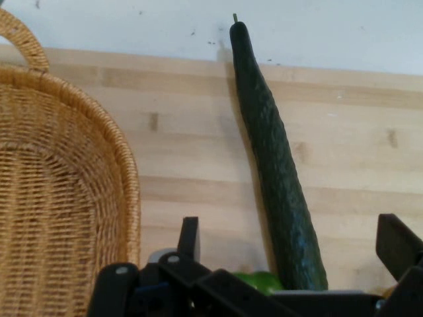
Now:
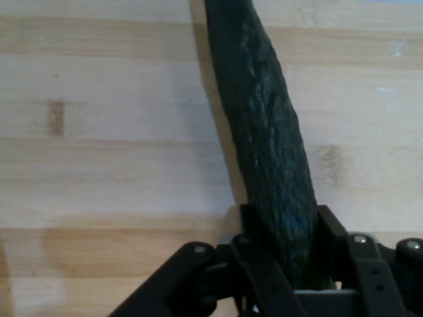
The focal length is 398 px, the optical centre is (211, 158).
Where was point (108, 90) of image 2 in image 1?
[181, 109]
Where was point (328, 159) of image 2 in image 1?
[300, 149]
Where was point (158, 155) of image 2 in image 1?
[208, 143]
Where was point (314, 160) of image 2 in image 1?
[292, 149]
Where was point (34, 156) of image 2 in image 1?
[143, 140]
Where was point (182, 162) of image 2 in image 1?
[220, 147]
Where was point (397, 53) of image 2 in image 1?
[339, 96]
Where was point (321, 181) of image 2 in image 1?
[296, 160]
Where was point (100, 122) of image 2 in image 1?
[177, 125]
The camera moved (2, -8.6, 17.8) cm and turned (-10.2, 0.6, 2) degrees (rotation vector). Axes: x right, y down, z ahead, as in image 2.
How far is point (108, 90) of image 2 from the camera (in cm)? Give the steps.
Match in image 1: (181, 109)
Lens distortion: small
Corrected for the turn = (181, 109) rotated by (10.2, -0.6, -2) degrees = (173, 36)
Shift in x = 173 − 108 = 65 px
Pixels from centre = 173 − 211 = -38 px
Depth = (focal length × move right − pixels from centre × move ahead) / shift = (398 × 2 − (-38) × 17.8) / 65 = (796 − (-676.4)) / 65 = 1472.4 / 65 = 22.7 cm
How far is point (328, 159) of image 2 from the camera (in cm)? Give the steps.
Match in image 1: (300, 149)
Lens distortion: small
Corrected for the turn = (300, 149) rotated by (10.2, -0.6, -2) degrees = (296, 74)
Shift in y = 74 − 159 = -85 px
Pixels from centre = 74 − 158 = -84 px
Depth = (focal length × move down − pixels from centre × move ahead) / shift = (398 × (-8.6) − (-84) × 17.8) / (-85) = (-3422.8 − (-1495.2)) / (-85) = -1927.6 / (-85) = 22.7 cm
